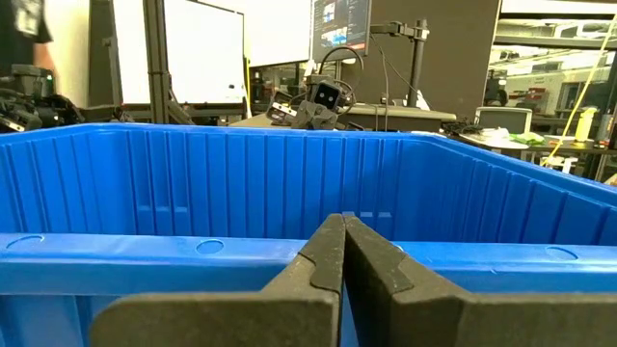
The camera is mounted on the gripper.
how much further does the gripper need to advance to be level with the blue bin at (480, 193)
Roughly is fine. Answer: around 17 cm
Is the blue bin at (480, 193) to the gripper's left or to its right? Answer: right
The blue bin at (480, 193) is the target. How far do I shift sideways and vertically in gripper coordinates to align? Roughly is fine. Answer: right: 14 cm, down: 6 cm
